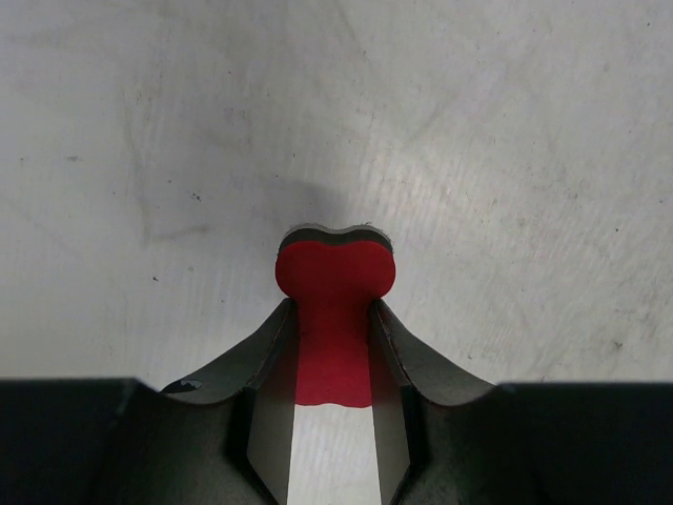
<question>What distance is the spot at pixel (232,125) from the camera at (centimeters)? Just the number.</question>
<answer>17.5</answer>
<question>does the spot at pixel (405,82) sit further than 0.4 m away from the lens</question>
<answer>no</answer>
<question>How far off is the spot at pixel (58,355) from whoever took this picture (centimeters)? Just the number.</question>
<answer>19.6</answer>
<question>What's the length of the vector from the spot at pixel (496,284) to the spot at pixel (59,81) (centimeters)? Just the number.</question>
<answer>21.6</answer>
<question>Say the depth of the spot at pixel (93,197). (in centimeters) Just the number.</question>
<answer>17.7</answer>
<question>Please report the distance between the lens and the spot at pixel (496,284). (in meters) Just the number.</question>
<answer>0.213</answer>
